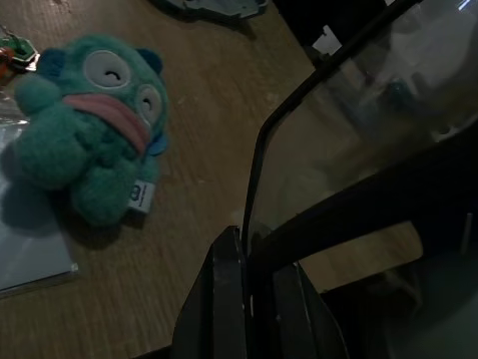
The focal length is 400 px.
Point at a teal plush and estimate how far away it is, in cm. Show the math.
Position in the image: (94, 126)
Opposite edges: (89, 224), (92, 35)
Apparent size = √((92 − 89)² + (224 − 35)²) = 189 px
True size ≈ 9.7 cm
Depth = focal length × true size / apparent size = 400 × 9.7 / 189 = 20.5 cm
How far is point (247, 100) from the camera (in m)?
0.358
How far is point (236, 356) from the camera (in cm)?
6.5
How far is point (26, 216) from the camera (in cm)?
18.9
